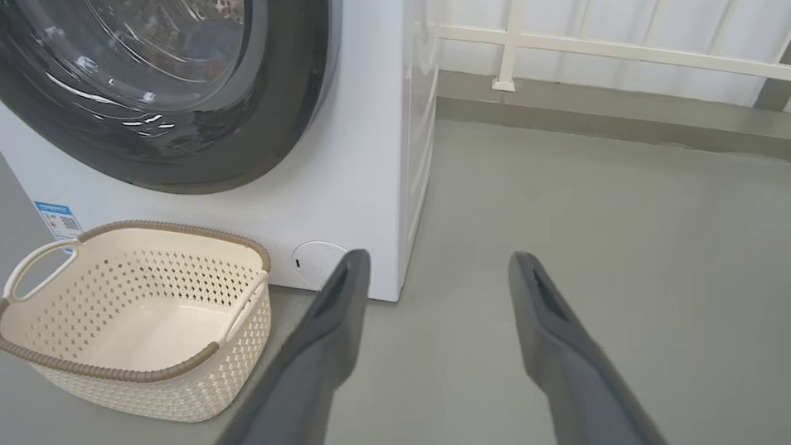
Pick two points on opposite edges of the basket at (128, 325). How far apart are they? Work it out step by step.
Actual size ~ 23.5 cm
Opposite edges: (112, 407), (149, 222)
Size in the image = sqrt((149 - 112)**2 + (407 - 222)**2) = 189 px
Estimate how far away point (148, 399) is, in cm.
40.3
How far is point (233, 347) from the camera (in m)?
0.447
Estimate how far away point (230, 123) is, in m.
0.426
